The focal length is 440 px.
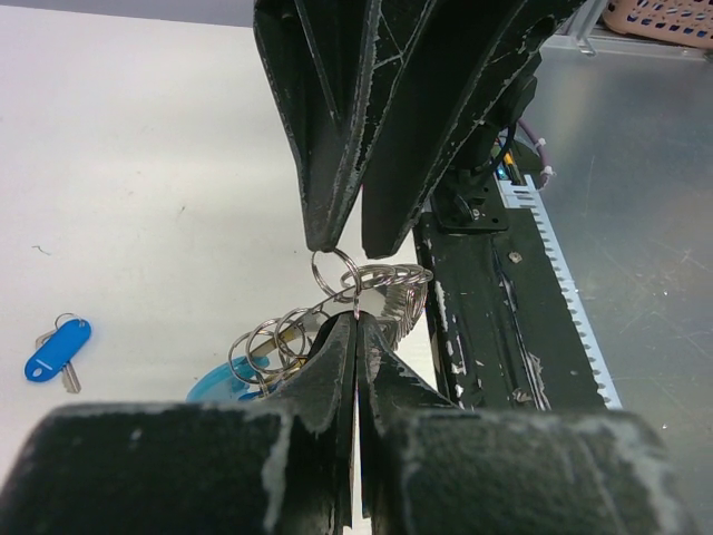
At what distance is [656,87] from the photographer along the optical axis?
59.8 cm

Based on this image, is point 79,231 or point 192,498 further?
point 79,231

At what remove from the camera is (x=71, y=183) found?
1.250 feet

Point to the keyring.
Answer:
[384, 279]

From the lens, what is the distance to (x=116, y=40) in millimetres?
509

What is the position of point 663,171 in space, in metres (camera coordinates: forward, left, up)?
(0.492, -0.343, 0.109)

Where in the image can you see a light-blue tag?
[221, 385]

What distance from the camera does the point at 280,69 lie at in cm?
13.4

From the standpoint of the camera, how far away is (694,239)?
0.436 meters

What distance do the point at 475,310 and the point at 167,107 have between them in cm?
37.3

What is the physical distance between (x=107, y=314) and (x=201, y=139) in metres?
0.200

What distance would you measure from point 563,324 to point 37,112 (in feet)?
1.745

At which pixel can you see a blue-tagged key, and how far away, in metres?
(56, 349), 0.292 metres

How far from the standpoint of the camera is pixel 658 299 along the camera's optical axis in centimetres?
38.6

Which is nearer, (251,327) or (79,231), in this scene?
(251,327)

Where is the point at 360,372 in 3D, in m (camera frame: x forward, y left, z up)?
(0.097, 0.001, -0.024)

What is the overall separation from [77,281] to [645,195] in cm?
54.7

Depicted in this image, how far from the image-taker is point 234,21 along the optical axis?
1.874ft

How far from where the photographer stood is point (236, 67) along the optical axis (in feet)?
1.668

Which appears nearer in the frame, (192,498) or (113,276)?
(192,498)
